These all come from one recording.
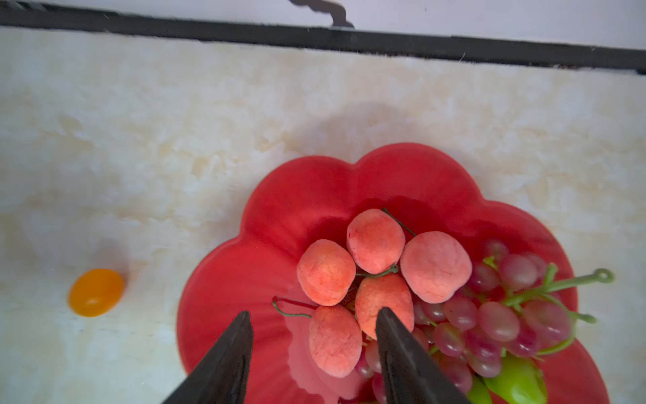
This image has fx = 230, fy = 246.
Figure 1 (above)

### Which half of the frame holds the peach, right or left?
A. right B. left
A.

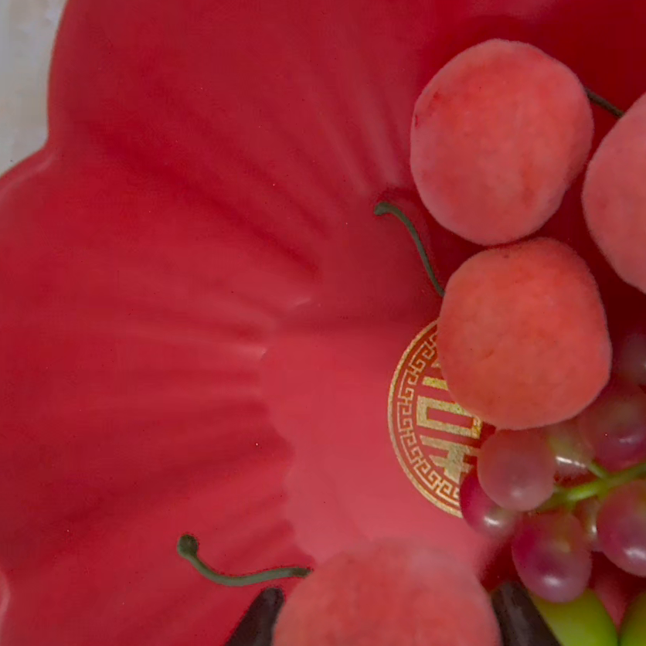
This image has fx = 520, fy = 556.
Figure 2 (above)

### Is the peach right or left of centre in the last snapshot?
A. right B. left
A.

